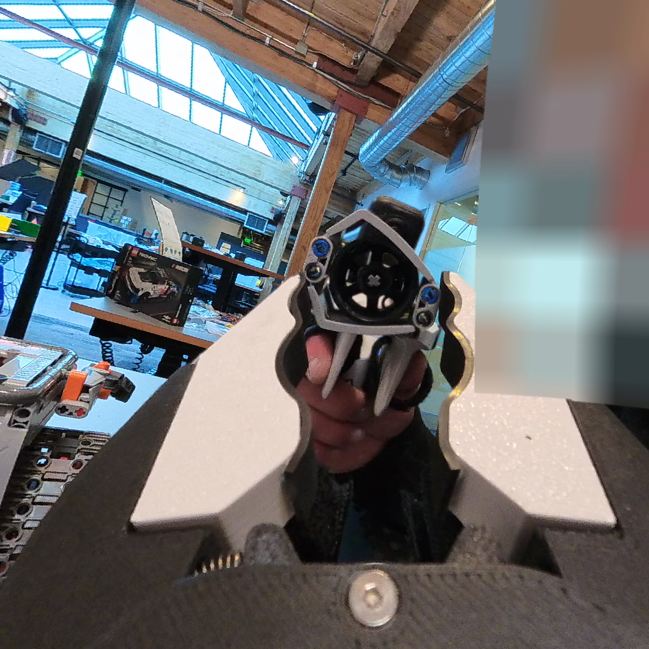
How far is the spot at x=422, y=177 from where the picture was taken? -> 4773 mm
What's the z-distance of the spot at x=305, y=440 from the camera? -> 75 mm
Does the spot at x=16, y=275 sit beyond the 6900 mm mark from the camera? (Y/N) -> N
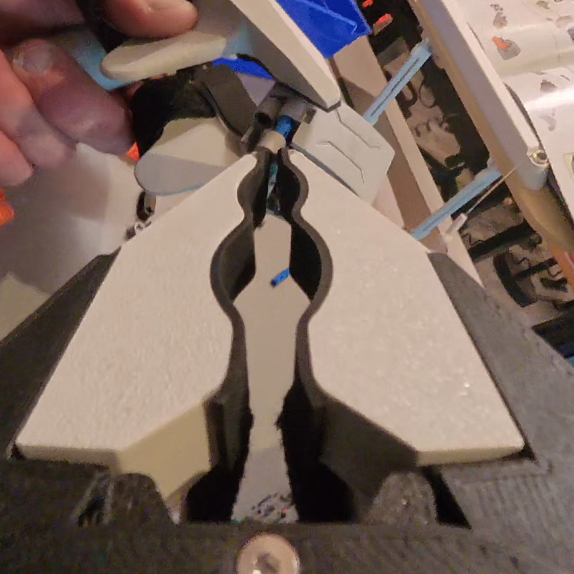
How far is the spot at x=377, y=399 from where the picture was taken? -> 73 mm
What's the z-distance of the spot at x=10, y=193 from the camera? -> 262 mm
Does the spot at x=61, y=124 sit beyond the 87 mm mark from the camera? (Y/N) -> Y
